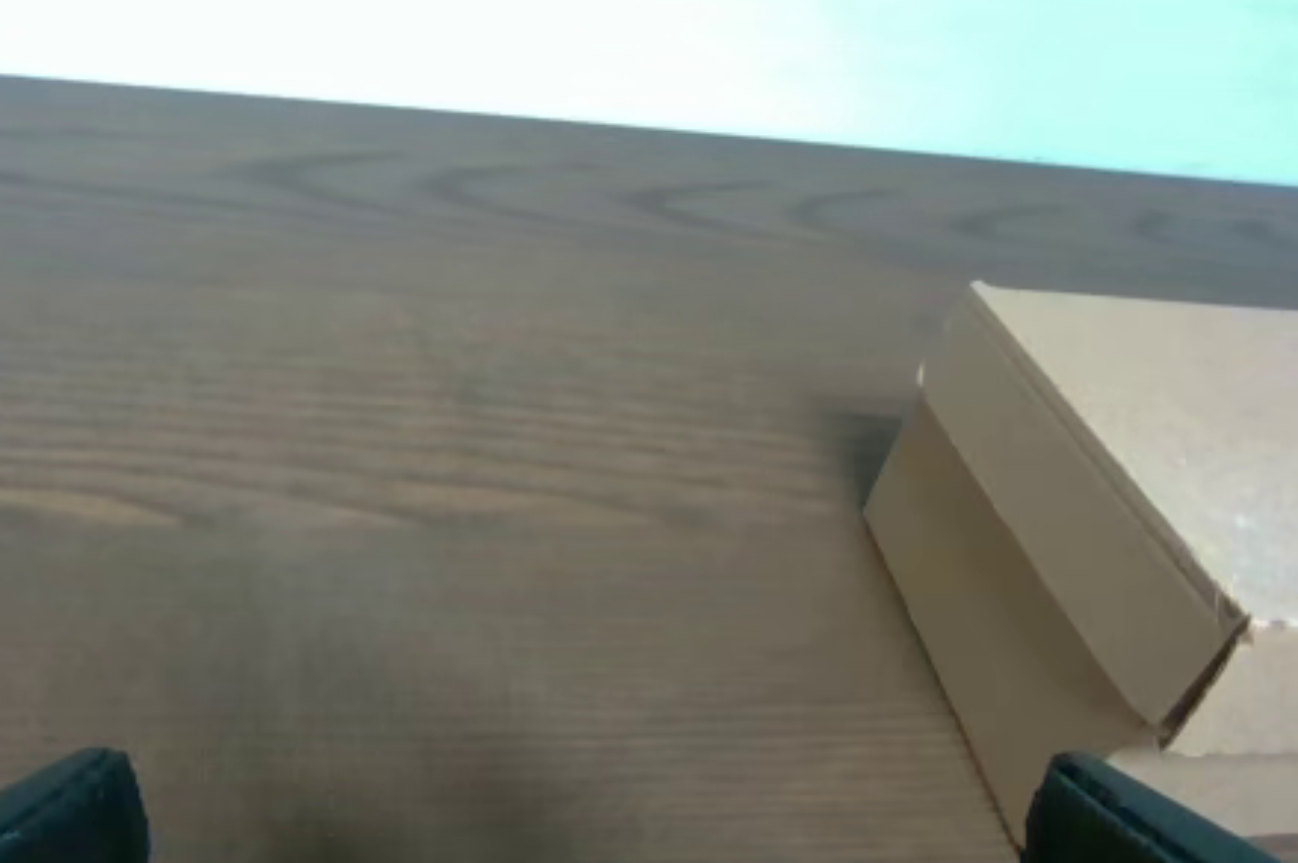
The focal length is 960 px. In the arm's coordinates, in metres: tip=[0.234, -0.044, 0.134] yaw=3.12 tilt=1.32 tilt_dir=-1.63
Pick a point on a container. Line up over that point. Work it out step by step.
Container: at (1237, 571)
Going straight down, the gripper lands: below the picture
Offset right in the picture ≈ 0.150 m
Offset up in the picture ≈ 0.091 m
Picture right, in the arm's axes = (cos(yaw), sin(yaw)) = (cos(3.12), sin(3.12)) = (-1.000, 0.022)
Picture up, in the arm's axes = (-sin(yaw), cos(yaw)) = (-0.022, -1.000)
Move = offset right × picture right + offset up × picture up = 0.150 × (-1.000, 0.022) + 0.091 × (-0.022, -1.000) = (-0.152, -0.088) m
Target = tip + move = (0.234, -0.044) + (-0.152, -0.088) = (0.082, -0.132) m
Distance to move = √((-0.152)² + (-0.088)²) = 0.176 m
Lined up to begin with (within 0.02 m)? 0.176 ≥ 0.02, so no
